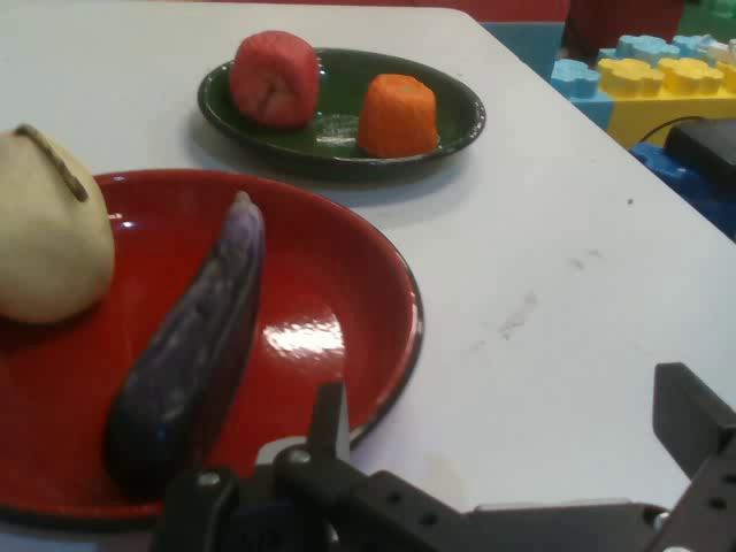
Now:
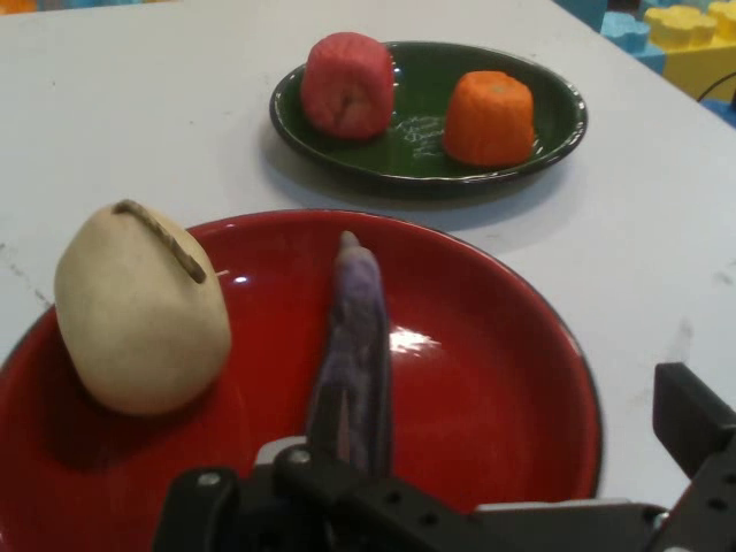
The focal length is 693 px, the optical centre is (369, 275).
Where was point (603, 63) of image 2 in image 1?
[520, 87]
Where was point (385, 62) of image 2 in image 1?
[309, 59]
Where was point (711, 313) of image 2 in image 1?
[559, 289]
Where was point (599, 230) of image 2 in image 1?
[479, 218]
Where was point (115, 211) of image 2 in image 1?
[14, 133]
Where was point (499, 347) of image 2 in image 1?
[360, 296]
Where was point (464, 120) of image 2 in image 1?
[372, 114]
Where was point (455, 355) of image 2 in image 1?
[323, 302]
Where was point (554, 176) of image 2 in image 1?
[453, 171]
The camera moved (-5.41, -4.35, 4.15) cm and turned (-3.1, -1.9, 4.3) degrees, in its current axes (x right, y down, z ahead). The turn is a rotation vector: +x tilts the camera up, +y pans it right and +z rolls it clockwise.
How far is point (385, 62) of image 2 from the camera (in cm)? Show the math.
In image 1: (309, 59)
Lens distortion: small
Corrected for the turn = (309, 59) rotated by (3.1, 1.9, -4.3) degrees = (314, 22)
Parallax in x = 314 - 385 = -71 px
Pixels from centre = 314 - 369 = -55 px
Depth = (focal length × move right - pixels from centre × move ahead) / parallax = (693 × (-5.41) - (-55) × 4.15) / (-71) = (-3749.13 - (-228.25)) / (-71) = -3520.88 / (-71) = 49.6 cm
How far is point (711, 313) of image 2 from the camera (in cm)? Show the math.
In image 1: (559, 289)
Lens distortion: small
Corrected for the turn = (559, 289) rotated by (3.1, 1.9, -4.3) degrees = (583, 236)
Parallax in x = 583 - 711 = -128 px
Pixels from centre = 583 - 369 = 214 px
Depth = (focal length × move right - pixels from centre × move ahead) / parallax = (693 × (-5.41) - 214 × 4.15) / (-128) = (-3749.13 - 888.1) / (-128) = -4637.23 / (-128) = 36.2 cm
